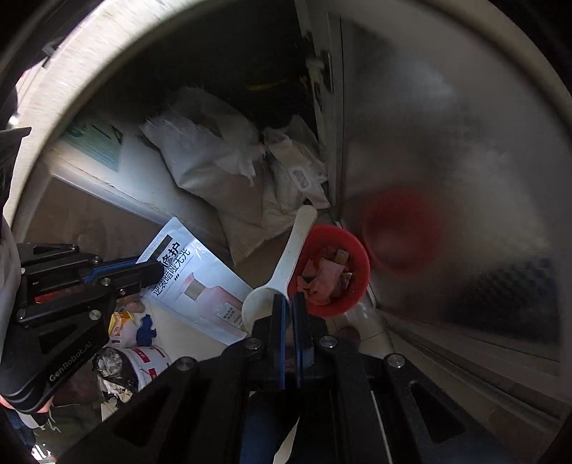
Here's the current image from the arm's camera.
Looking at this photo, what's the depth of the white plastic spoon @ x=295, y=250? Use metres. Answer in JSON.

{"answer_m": 0.13}

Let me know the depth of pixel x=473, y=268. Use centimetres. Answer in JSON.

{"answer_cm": 12}

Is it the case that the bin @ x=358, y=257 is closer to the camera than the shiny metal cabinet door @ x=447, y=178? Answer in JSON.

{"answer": false}

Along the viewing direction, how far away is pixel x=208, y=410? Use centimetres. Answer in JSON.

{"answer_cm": 4}

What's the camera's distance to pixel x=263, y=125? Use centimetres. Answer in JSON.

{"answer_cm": 45}

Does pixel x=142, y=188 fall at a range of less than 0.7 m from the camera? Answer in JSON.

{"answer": true}

